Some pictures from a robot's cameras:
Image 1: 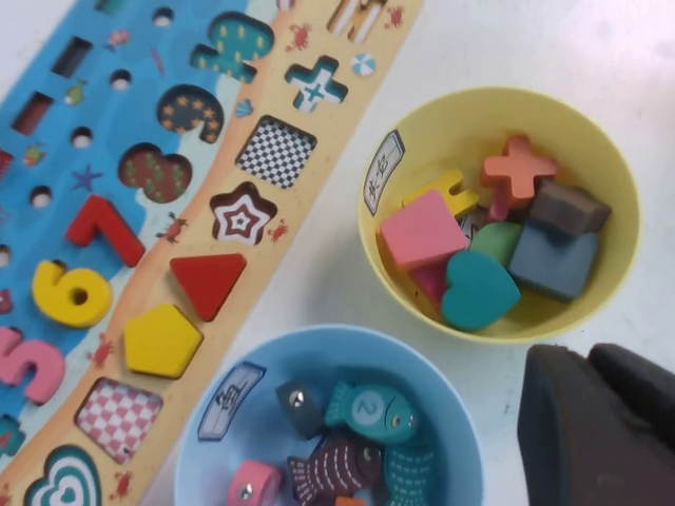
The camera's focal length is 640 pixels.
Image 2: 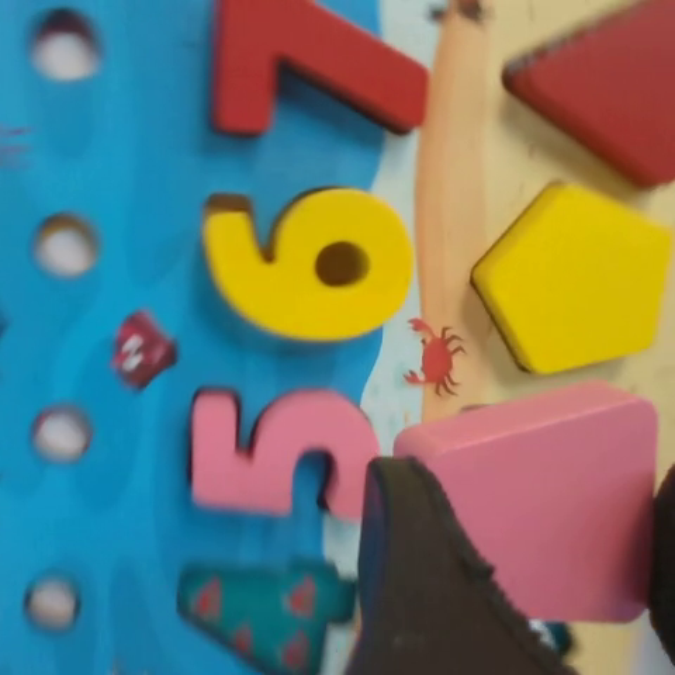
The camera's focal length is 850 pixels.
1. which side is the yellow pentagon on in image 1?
left
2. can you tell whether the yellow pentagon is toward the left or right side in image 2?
right
